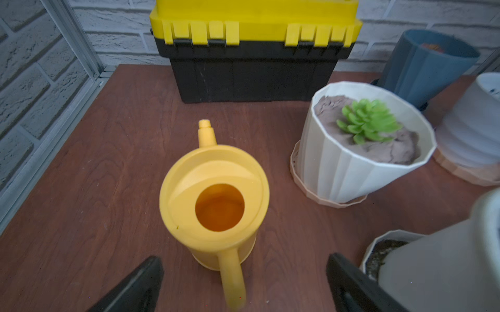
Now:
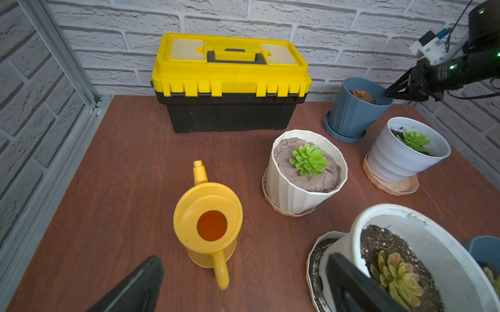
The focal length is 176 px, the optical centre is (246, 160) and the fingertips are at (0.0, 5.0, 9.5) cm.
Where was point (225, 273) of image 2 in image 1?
[238, 282]
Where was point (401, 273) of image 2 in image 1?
out of view
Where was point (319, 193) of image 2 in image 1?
[394, 166]
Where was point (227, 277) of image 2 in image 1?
[242, 287]
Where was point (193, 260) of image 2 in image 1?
[195, 258]
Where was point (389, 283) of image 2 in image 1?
out of view
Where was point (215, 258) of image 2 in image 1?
[223, 258]
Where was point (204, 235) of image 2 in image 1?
[207, 222]
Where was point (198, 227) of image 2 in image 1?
[198, 209]
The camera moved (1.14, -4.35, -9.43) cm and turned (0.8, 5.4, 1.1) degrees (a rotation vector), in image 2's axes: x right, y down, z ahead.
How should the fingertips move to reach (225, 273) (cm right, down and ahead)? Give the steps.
Match in image 1: (238, 282)
Lens distortion: small, but non-square pixels can throw off triangulation
Depth by eye ≈ 22.7 cm
Right of the camera ≈ -2.7 cm
Down from the camera ≈ 13.6 cm
From the fingertips = (right, down, depth) − fingertips = (-2.7, 13.6, 22.7) − (0.0, 5.0, 9.5) = (-2.7, 8.6, 13.2) cm
If I closed now, would that point be between the fingertips? no
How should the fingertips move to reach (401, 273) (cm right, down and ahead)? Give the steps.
Match in image 1: out of view, so can't triangulate
Depth by eye ≈ 23.0 cm
Right of the camera ≈ 20.4 cm
Down from the camera ≈ 13.9 cm
From the fingertips = (right, down, depth) − fingertips = (20.4, 13.9, 23.0) − (0.0, 5.0, 9.5) = (20.4, 8.9, 13.5) cm
If I closed now, would that point be between the fingertips? no
